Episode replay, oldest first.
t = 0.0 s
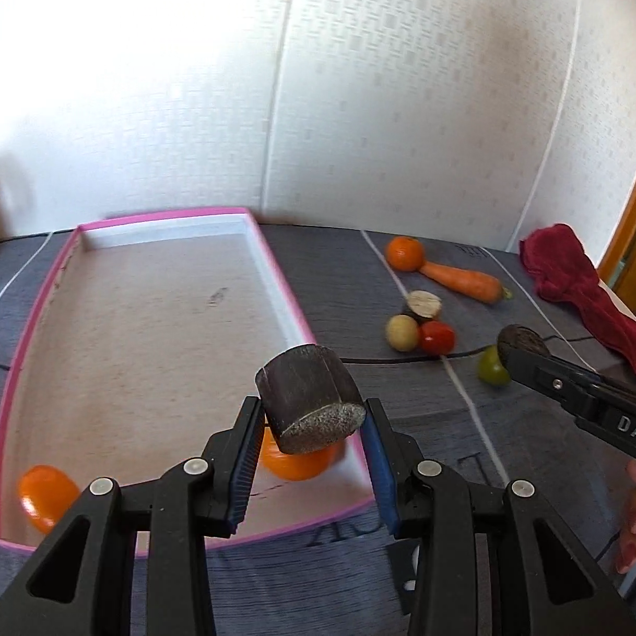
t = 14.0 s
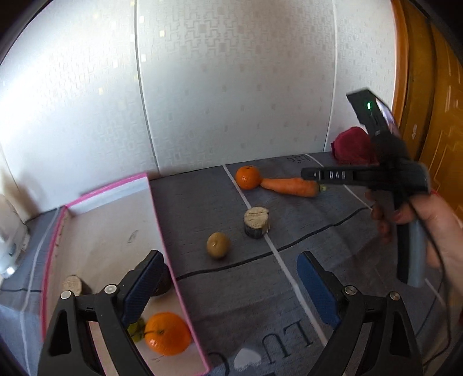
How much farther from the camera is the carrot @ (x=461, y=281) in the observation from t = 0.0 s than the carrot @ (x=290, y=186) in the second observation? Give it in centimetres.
4.6 centimeters

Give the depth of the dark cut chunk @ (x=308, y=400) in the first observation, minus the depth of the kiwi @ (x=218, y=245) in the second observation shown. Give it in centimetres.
-8.3 centimeters

